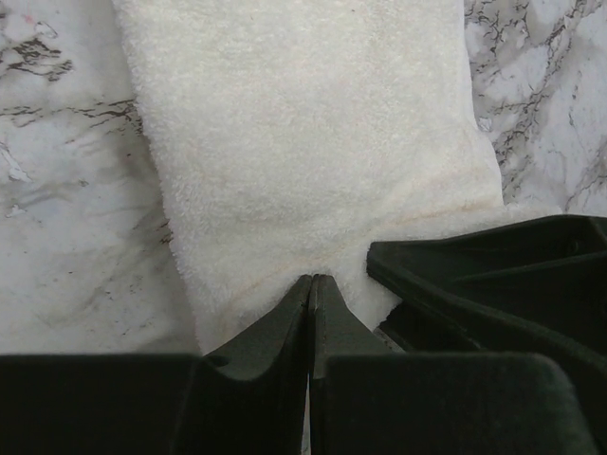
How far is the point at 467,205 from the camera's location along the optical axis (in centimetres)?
18.9

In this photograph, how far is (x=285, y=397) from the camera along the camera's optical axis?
2.74 inches

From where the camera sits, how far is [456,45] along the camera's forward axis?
0.624ft

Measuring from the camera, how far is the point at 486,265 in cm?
14.5

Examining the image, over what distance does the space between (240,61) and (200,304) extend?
0.266 feet

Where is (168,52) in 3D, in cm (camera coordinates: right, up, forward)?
(-4.1, 5.3, 12.8)

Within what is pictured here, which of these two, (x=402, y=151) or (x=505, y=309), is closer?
(x=505, y=309)

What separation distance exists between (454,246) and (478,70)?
0.12 m

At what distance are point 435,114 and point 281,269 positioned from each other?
0.334 ft

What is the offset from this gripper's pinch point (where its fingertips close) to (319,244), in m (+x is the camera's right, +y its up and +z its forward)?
(0.002, 0.014, 0.003)

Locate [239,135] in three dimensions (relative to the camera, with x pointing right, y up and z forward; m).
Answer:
(-0.021, 0.030, 0.138)

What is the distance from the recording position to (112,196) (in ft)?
0.41

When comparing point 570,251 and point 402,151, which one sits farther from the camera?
point 402,151

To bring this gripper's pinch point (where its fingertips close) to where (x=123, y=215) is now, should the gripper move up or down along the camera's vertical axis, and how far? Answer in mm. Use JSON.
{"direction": "up", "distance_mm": 24}

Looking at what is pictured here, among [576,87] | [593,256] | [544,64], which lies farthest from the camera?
[576,87]

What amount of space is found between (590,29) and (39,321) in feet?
1.21

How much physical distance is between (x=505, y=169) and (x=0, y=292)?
0.764 feet

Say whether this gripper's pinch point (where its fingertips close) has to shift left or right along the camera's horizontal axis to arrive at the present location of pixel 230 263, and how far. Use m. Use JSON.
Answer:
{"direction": "left", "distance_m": 0.027}

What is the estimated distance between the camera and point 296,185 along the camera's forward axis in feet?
0.48

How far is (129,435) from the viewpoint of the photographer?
3.1cm

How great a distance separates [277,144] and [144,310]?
0.07 metres

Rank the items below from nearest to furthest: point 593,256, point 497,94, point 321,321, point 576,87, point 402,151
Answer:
point 321,321 → point 593,256 → point 402,151 → point 497,94 → point 576,87

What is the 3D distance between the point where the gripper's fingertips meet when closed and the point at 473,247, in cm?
6.3

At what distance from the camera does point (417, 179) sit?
0.17 meters

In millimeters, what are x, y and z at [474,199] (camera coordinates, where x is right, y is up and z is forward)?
(82, 13, 191)

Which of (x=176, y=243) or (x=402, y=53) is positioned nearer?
(x=176, y=243)

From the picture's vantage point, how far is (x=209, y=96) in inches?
5.27
